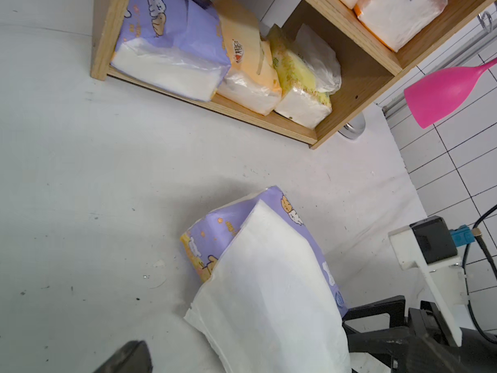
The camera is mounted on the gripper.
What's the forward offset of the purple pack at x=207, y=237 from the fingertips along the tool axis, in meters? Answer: Approx. 0.107 meters.
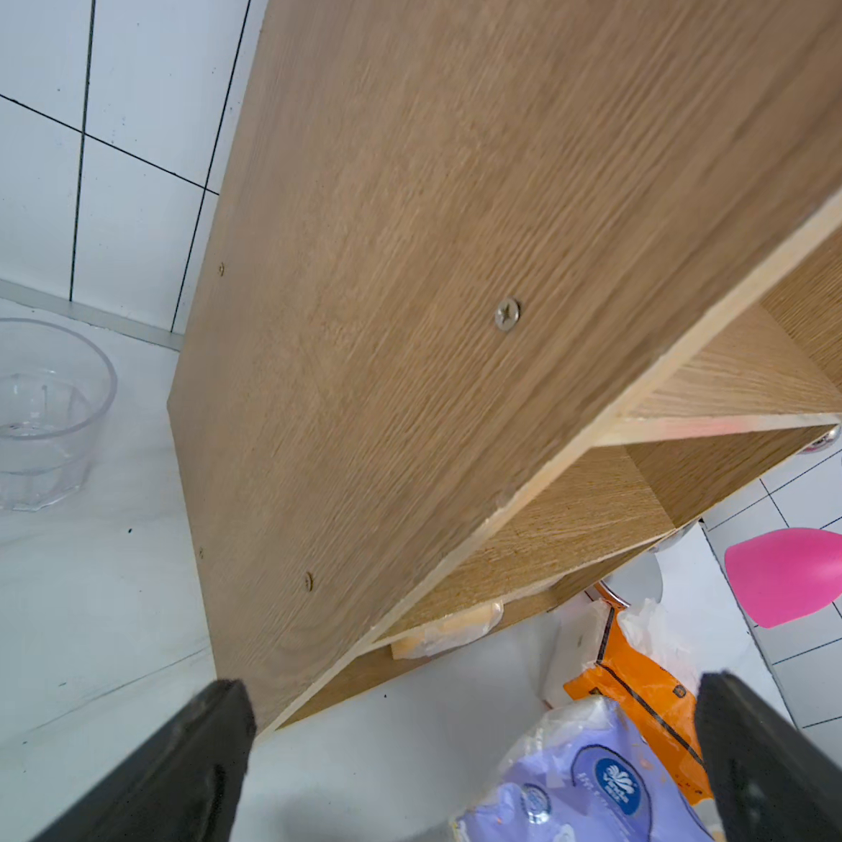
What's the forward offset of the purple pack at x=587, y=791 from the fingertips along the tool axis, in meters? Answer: Approx. 0.070 meters.
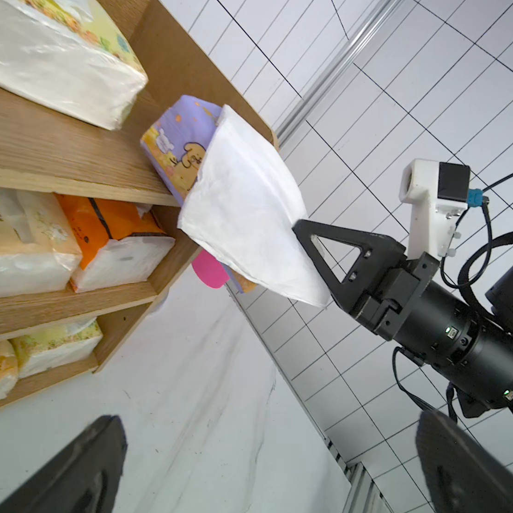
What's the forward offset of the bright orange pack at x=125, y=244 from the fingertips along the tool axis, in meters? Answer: Approx. 0.216 meters.
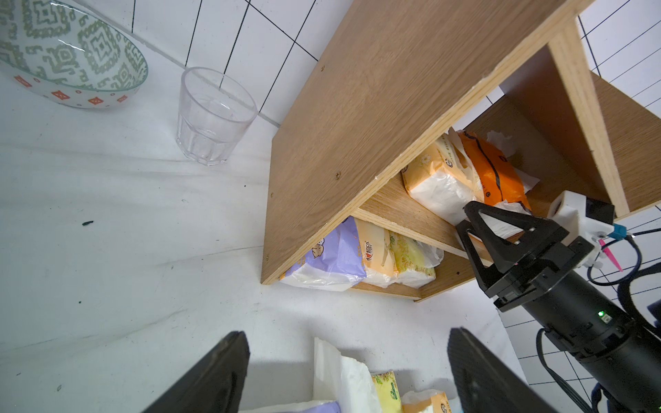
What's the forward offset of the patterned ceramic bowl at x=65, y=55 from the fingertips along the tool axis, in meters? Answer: Approx. 0.238 meters.
